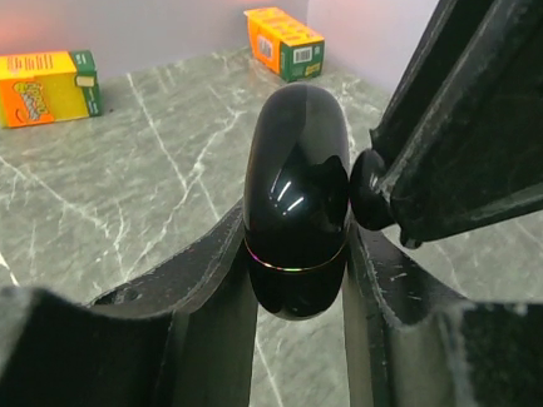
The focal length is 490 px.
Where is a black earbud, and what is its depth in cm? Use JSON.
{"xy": [297, 178], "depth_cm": 10.4}
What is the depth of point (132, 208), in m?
0.55
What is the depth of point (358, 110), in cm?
78.9
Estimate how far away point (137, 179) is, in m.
0.59
